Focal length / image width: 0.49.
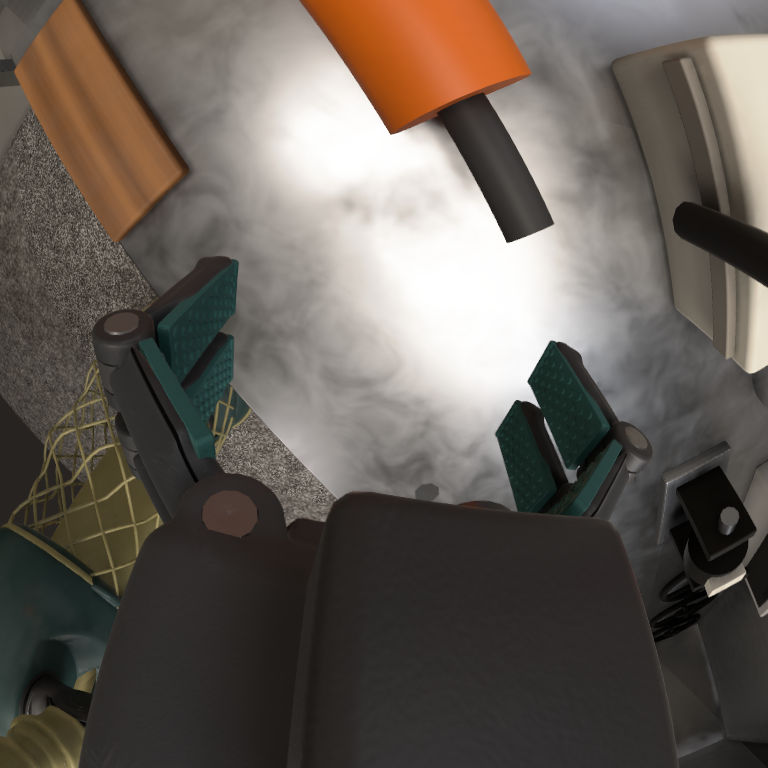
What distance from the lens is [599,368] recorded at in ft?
1.07

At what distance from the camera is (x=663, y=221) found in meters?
0.23

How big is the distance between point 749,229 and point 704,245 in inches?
1.41

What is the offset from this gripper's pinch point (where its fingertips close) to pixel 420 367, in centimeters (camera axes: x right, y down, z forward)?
(3.2, -0.5, 20.0)

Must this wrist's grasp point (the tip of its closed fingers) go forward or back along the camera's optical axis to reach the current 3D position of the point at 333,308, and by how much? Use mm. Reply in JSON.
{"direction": "forward", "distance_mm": 170}

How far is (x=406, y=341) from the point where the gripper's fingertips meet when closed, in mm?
188

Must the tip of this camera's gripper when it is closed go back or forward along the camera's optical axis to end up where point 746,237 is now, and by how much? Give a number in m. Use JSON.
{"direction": "back", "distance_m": 0.025}

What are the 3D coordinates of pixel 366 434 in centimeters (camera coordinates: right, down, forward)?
(-1.8, 5.2, 38.7)

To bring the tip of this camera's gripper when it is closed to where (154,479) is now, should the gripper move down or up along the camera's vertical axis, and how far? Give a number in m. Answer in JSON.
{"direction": "down", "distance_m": 0.027}

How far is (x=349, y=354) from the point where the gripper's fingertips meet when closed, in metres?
0.20

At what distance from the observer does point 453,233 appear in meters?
0.27

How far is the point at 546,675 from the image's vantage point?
2.0 cm

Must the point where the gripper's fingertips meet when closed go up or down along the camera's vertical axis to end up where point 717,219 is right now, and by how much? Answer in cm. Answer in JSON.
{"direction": "up", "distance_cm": 7.9}

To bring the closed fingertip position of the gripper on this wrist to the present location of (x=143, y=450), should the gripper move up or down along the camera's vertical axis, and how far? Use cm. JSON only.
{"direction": "down", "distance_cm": 2.2}

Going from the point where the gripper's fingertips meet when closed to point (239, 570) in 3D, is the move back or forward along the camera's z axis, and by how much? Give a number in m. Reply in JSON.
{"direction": "back", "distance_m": 0.096}

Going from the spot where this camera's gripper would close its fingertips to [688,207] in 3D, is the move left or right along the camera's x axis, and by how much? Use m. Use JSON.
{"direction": "right", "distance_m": 0.181}

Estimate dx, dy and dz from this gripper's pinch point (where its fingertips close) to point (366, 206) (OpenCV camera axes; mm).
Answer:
(-13, -121, 120)

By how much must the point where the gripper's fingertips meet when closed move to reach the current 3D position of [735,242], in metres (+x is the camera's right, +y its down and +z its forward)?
(0.175, -0.061, -0.017)

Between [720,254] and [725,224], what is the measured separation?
0.056 ft

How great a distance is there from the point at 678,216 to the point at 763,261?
0.07m
